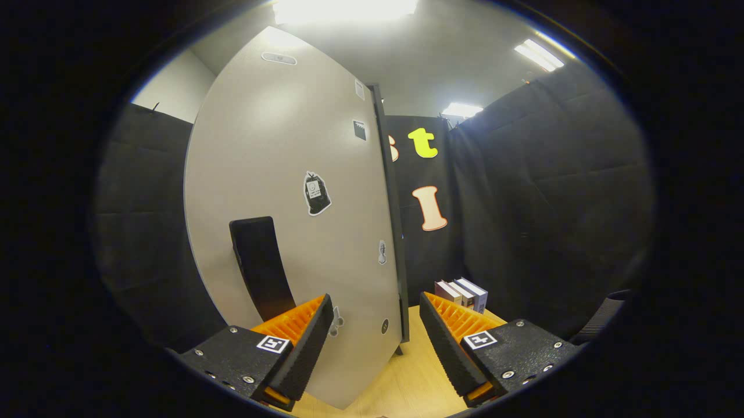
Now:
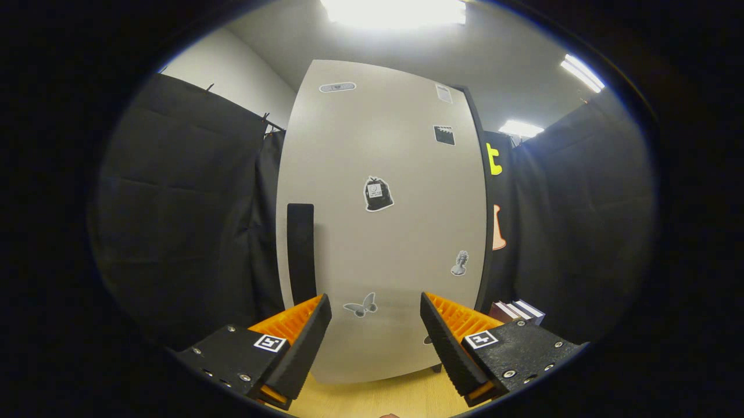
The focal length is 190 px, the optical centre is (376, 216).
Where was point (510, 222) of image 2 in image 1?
[449, 201]
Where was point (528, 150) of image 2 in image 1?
[464, 131]
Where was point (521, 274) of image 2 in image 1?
[469, 251]
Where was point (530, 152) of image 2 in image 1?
[465, 134]
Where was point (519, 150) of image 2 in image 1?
[455, 131]
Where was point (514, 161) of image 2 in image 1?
[451, 143]
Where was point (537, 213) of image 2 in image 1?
[477, 191]
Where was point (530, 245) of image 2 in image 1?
[473, 222]
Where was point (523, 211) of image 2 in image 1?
[462, 191]
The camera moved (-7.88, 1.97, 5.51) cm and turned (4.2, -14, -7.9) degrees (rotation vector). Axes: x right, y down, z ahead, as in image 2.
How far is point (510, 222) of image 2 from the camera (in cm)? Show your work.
In image 1: (449, 201)
Lens distortion: too large to triangulate
Depth ~ 96.9 cm
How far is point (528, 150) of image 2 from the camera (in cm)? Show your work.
In image 1: (464, 131)
Lens distortion: too large to triangulate
Depth ~ 90.9 cm
